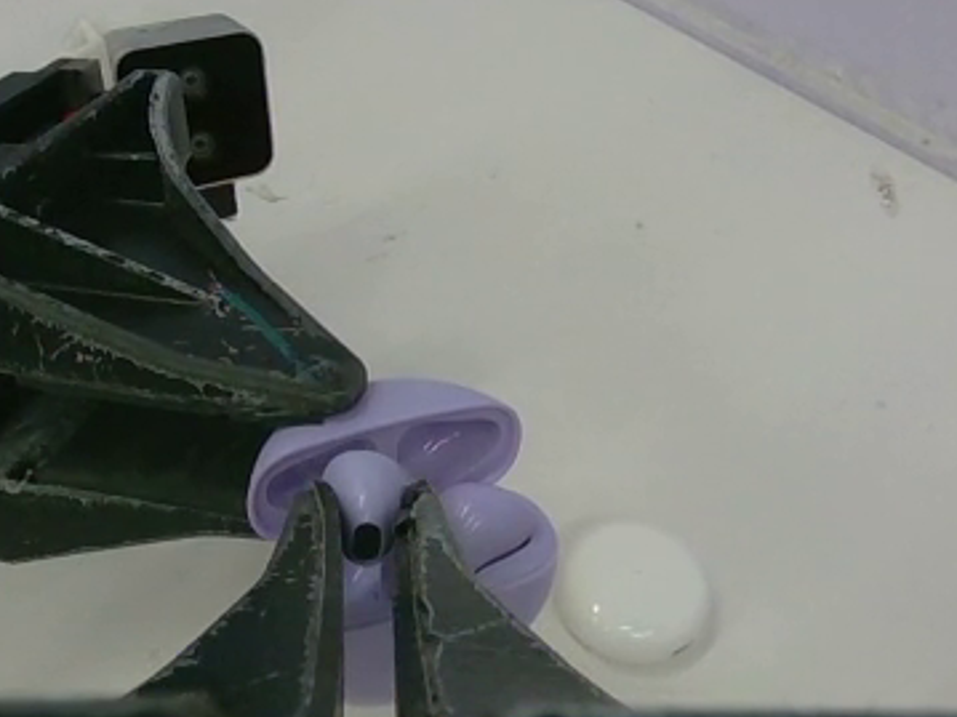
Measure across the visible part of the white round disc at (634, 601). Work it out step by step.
True span ≈ 4.5 cm
Edges: (634, 526), (634, 665)
Span in the image = 665 − 526 = 139 px
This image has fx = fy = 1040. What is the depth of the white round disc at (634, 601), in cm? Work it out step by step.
Distance = focal length × true span / span in the image = 1040 × 4.5 / 139 = 33.7 cm
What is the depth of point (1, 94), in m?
0.221
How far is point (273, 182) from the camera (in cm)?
48.7
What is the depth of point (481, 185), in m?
0.488
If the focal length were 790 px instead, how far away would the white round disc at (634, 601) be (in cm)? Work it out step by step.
Distance = focal length × true span / span in the image = 790 × 4.5 / 139 = 25.6 cm
